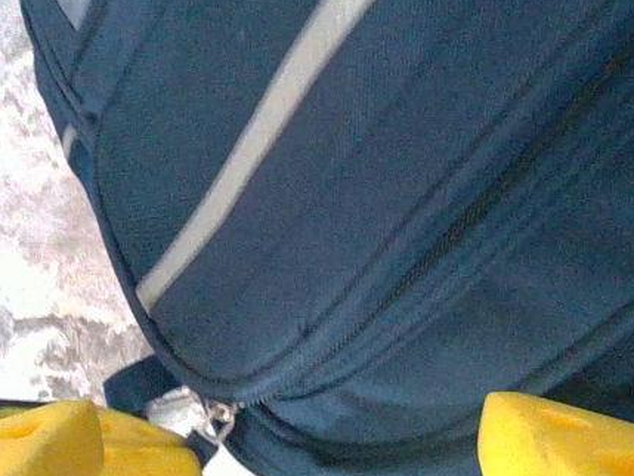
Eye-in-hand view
the point at (x=65, y=411) depth from viewpoint	8.4 cm
the point at (x=173, y=364) observed depth	20.8 cm
the point at (x=268, y=181) z distance from camera	17.5 cm
distance camera to the point at (x=411, y=435)	16.4 cm
the point at (x=18, y=92) behind the point at (x=383, y=328) (depth)	34.3 cm
estimated depth of the point at (x=288, y=207)	16.9 cm
straight-line distance the point at (x=411, y=435) to the point at (x=268, y=181)	8.3 cm
